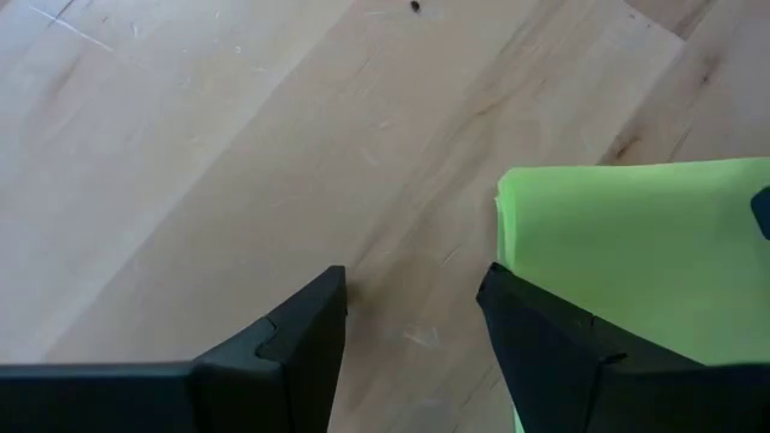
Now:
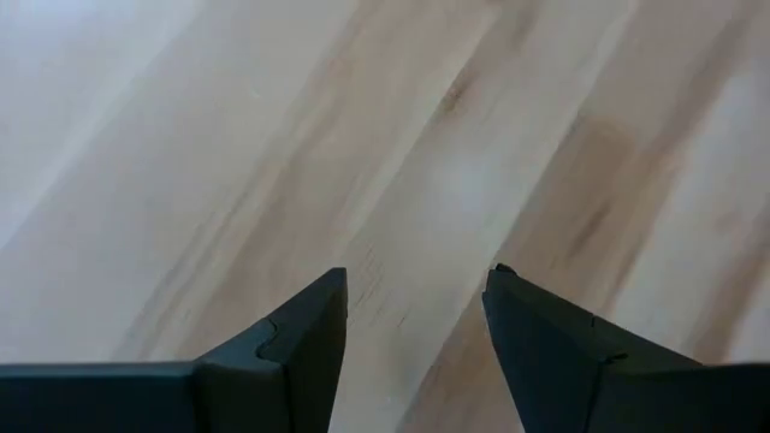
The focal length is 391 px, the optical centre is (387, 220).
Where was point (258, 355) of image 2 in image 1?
on the gripper
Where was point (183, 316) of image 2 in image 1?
hidden
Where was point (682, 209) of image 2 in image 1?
out of view
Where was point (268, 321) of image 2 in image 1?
on the gripper
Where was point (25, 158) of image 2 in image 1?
[92, 164]
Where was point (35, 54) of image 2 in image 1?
[114, 49]
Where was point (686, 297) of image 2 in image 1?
out of view
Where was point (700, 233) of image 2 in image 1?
out of view
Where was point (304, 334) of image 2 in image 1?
on the gripper
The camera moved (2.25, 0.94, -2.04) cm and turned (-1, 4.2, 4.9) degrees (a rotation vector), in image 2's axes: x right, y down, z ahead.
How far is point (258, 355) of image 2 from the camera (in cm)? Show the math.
In image 1: it moves with the camera, so can't triangulate
Depth: about 6.0 cm
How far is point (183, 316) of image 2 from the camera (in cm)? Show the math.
In image 1: hidden, so can't triangulate
Depth: about 11.7 cm
